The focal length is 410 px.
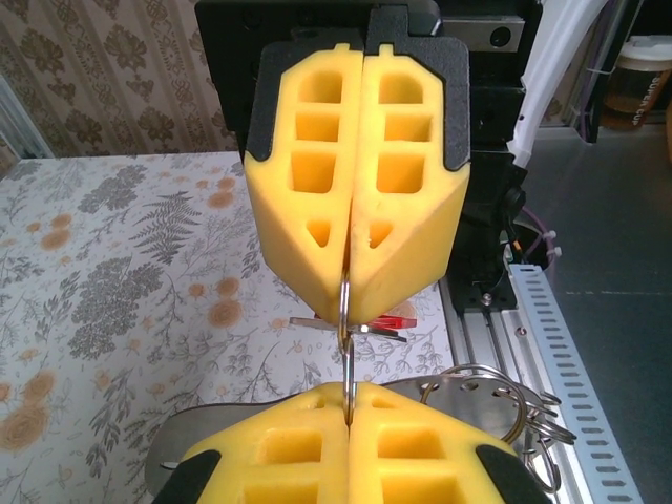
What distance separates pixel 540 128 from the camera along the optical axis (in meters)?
0.734

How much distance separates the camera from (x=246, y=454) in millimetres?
64

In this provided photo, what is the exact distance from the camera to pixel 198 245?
0.565 meters

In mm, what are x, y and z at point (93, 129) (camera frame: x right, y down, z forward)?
(-468, -234, 772)

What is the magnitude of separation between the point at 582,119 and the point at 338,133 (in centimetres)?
75.7

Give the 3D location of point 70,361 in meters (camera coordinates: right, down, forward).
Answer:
(-0.297, 0.121, 0.448)

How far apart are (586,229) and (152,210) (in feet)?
2.056

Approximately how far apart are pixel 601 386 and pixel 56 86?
0.922 meters

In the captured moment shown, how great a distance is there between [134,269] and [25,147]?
46.0cm

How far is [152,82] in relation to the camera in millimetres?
701

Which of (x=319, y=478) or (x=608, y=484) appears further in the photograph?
(x=608, y=484)

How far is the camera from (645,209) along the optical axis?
22.52 inches

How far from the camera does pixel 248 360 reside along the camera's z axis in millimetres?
439

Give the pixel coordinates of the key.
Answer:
(385, 322)

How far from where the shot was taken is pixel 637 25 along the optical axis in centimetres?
63.8

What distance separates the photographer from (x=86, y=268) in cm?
54.4

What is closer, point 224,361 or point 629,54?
point 224,361

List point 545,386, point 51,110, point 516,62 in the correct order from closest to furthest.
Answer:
point 516,62 → point 545,386 → point 51,110

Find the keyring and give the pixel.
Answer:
[343, 299]
